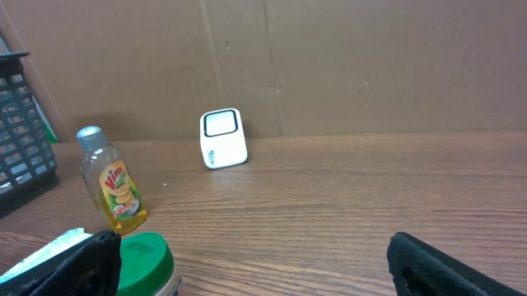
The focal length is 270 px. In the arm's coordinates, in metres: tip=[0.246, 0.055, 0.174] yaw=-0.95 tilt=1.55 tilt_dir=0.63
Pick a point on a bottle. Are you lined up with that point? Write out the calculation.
Bottle: pixel (110, 185)
Spot straight below the gripper: below the picture
Gap right in the picture ≈ -0.234 m
Gap up in the picture ≈ 0.245 m
Picture right, in the arm's axes = (cos(yaw), sin(yaw)) = (cos(-0.95), sin(-0.95)) = (0.582, -0.813)
Picture up, in the arm's axes = (-sin(yaw), cos(yaw)) = (0.813, 0.582)
Move = gap right × picture right + gap up × picture up = -0.234 × (0.582, -0.813) + 0.245 × (0.813, 0.582) = (0.063, 0.333) m
New position = tip + move = (0.246, 0.055) + (0.063, 0.333) = (0.309, 0.388) m
Length of the move = √(0.063² + 0.333²) = 0.339 m
Lined up (within 0.02 m)? 0.339 ≥ 0.02, so no
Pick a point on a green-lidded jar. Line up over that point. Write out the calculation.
Green-lidded jar: pixel (151, 278)
Spot straight below the gripper: below the picture
Gap right in the picture ≈ -0.112 m
Gap up in the picture ≈ 0.084 m
Picture right, in the arm's axes = (cos(yaw), sin(yaw)) = (cos(-0.95), sin(-0.95)) = (0.582, -0.813)
Picture up, in the arm's axes = (-sin(yaw), cos(yaw)) = (0.813, 0.582)
Move = gap right × picture right + gap up × picture up = -0.112 × (0.582, -0.813) + 0.084 × (0.813, 0.582) = (0.003, 0.140) m
New position = tip + move = (0.246, 0.055) + (0.003, 0.140) = (0.249, 0.195) m
Length of the move = √(0.003² + 0.140²) = 0.140 m
Lined up before the move (within 0.02 m)? 0.140 ≥ 0.02, so no
